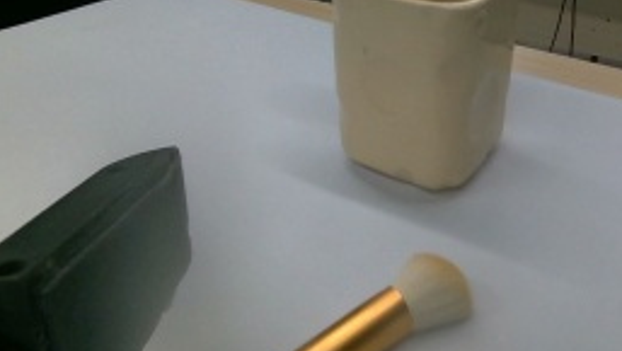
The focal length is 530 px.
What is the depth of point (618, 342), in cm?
21.0
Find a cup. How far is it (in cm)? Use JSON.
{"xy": [422, 49], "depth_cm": 24.3}
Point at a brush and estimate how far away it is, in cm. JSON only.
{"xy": [424, 301], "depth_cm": 20.6}
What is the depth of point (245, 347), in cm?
20.9
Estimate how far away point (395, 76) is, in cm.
25.8
